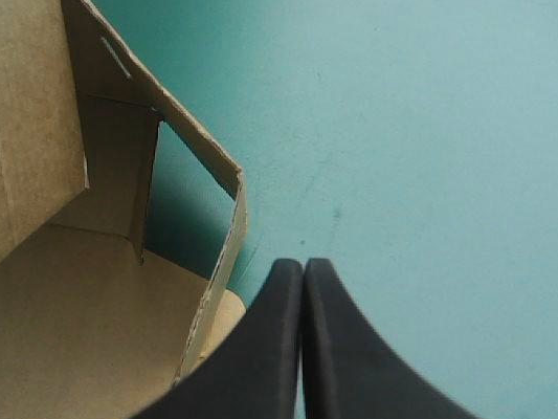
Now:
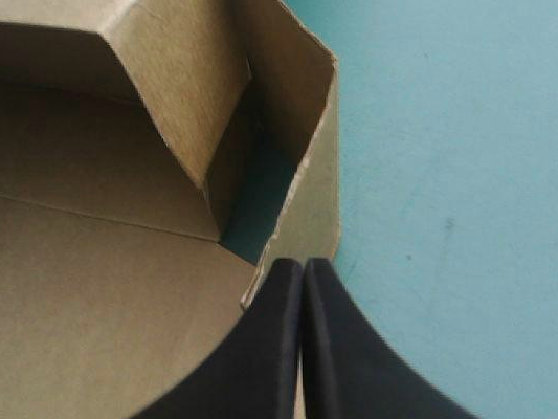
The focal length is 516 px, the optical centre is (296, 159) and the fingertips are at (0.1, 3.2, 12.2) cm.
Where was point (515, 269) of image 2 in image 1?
[390, 248]
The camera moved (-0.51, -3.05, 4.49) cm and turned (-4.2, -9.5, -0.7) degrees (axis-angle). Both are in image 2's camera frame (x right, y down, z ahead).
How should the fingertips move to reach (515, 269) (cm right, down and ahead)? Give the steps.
In image 1: (390, 248)
Lens distortion: small
Without the rotation = (390, 248) rotated by (4.2, 9.5, 0.7) degrees = (480, 214)
Parallax in y = 214 - 269 = -55 px
Pixels from centre = 214 - 159 = 55 px
Depth = (focal length · move down - pixels from centre · move ahead) / parallax = (516 · (-3.05) - 55 · 4.49) / (-55) = (-1573.8 - 246.95) / (-55) = -1820.75 / (-55) = 33.1 cm
Right of the camera ≈ 13.9 cm
Down from the camera ≈ 7.0 cm
Offset = (right, down, depth) - fingertips = (13.9, 7.0, 33.1) - (0.1, 3.2, 12.2) = (13.8, 3.8, 20.9) cm
Between the fingers? no
